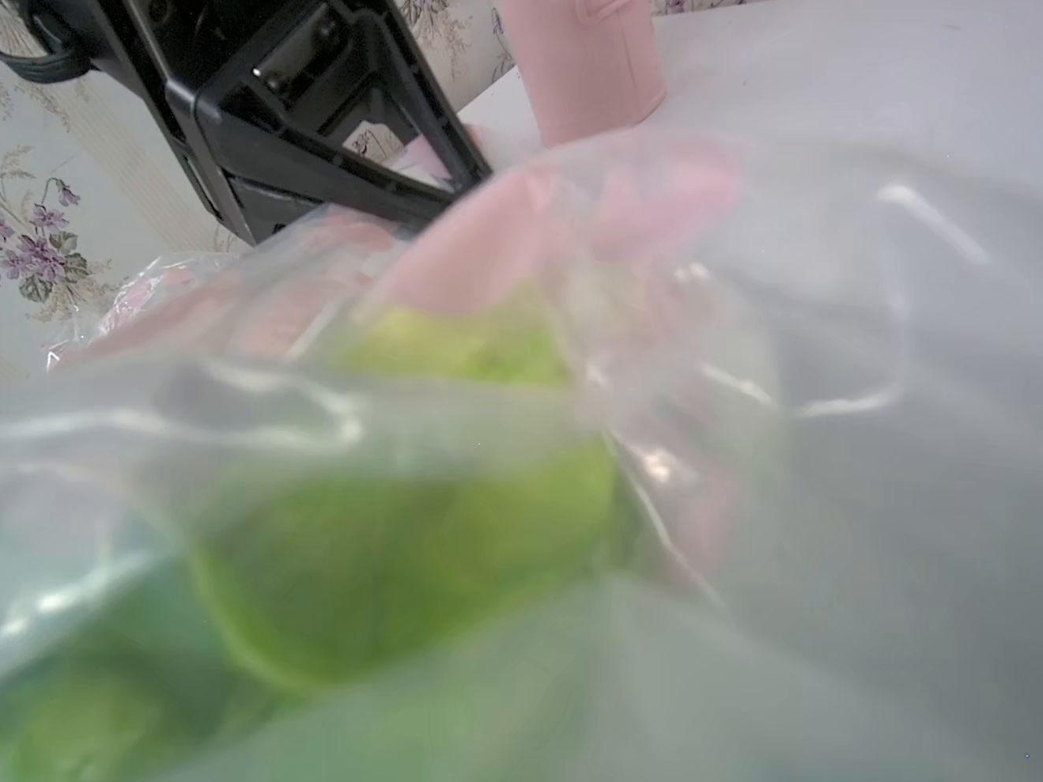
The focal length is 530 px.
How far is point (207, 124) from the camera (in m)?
0.151
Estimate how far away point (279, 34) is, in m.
0.147
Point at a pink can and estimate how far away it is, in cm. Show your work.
Pixel: (584, 31)
Edges: (509, 48), (651, 11)
Size in pixels = sqrt((651 - 509)**2 + (48 - 11)**2) = 147 px
Real size ~ 8.8 cm
Distance = focal length * real size / size in pixels = 530 * 8.8 / 147 = 31.7 cm
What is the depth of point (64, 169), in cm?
47.6
